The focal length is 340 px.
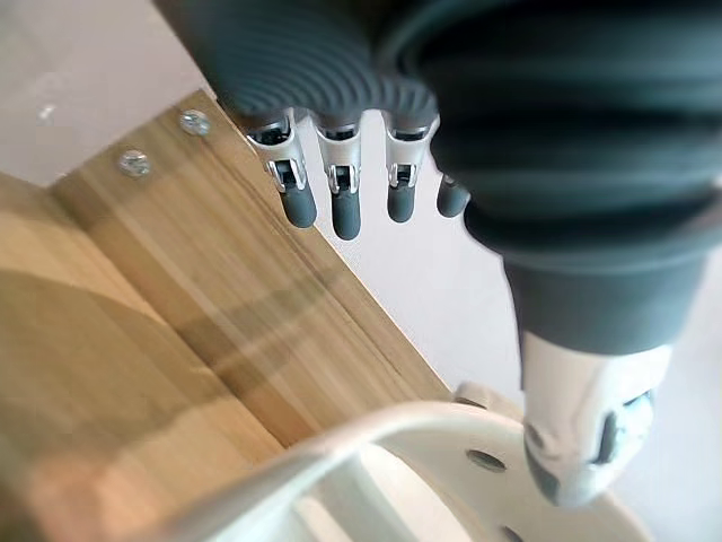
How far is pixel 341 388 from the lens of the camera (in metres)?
0.126

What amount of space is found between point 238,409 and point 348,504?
5.2 centimetres

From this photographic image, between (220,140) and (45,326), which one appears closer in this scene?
(45,326)

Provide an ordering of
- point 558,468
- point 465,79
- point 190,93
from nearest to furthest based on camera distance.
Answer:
point 465,79 → point 558,468 → point 190,93

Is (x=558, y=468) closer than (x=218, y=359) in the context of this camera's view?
Yes

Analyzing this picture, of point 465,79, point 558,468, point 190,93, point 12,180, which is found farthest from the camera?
point 190,93

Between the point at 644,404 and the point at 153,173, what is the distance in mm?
147

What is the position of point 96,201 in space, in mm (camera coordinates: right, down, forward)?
(-88, -25, 110)

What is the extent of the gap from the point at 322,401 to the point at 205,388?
0.039m

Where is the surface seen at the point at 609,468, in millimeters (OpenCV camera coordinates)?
(48, 38, 69)

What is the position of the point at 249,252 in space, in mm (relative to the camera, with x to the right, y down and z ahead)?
(-43, -10, 121)

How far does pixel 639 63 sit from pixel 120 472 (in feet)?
0.331

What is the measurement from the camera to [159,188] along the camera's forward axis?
0.378 feet

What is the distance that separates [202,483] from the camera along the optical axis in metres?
0.080

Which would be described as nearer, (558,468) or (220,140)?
(558,468)

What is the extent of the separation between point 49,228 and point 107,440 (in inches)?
2.62

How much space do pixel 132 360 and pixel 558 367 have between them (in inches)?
3.86

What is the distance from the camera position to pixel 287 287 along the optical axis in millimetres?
124

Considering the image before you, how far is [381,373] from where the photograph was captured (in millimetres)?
131

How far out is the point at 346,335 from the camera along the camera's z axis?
128mm

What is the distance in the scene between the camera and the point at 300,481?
0.100 metres

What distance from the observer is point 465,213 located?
6.4 cm

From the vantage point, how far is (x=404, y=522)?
0.433 ft
